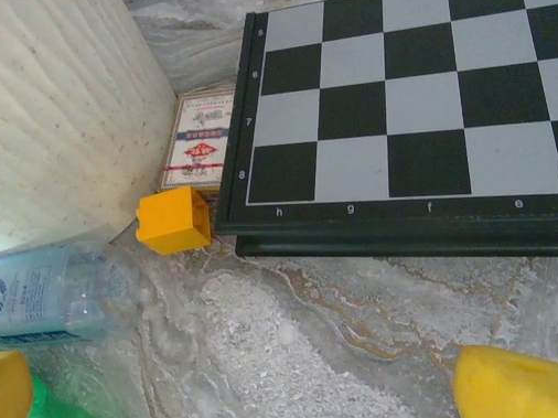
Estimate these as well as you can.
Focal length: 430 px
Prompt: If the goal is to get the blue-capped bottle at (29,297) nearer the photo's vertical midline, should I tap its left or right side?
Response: left

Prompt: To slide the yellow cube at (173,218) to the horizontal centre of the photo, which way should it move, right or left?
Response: right

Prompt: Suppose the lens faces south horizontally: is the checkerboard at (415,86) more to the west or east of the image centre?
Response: west

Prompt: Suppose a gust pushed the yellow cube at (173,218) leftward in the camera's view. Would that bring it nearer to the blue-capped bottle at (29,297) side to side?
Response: yes

